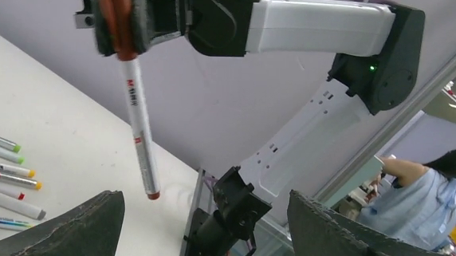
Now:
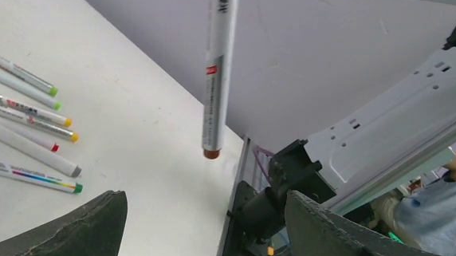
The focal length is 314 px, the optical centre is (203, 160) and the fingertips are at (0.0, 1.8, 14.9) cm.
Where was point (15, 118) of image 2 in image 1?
out of view
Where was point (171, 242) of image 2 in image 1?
out of view
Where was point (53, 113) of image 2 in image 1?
[18, 167]
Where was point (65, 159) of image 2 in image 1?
[31, 205]
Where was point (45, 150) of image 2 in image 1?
[12, 199]
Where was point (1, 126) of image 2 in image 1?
out of view
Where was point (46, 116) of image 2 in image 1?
[11, 170]
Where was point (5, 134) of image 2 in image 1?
out of view
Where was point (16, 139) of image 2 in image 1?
out of view
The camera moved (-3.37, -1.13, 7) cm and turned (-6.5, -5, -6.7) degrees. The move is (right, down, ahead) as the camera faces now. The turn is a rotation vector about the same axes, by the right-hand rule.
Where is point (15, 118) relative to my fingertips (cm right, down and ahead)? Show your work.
In image 1: out of view, so can't triangulate
Estimated depth ≈ 31.5 cm
Right of the camera ≈ -19.1 cm
Down from the camera ≈ -4.3 cm
From the fingertips = (right, down, depth) − fingertips = (-19.1, -4.3, 31.5) − (0.0, 1.8, 14.9) = (-19.1, -6.1, 16.6) cm
Would closing now pinch that exact spot? no
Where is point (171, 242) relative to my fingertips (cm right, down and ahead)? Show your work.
In image 1: out of view, so can't triangulate
Estimated depth ≈ 35.3 cm
Right of the camera = (x − centre x) × depth ÷ focal length = (171 − 203) × 35.3 ÷ 314 = -3.6 cm
Down from the camera = (y − centre y) × depth ÷ focal length = (242 − 160) × 35.3 ÷ 314 = 9.2 cm
From the fingertips = (right, down, depth) − fingertips = (-3.6, 9.2, 35.3) − (0.0, 1.8, 14.9) = (-3.6, 7.4, 20.4) cm
Would closing now pinch that exact spot? no
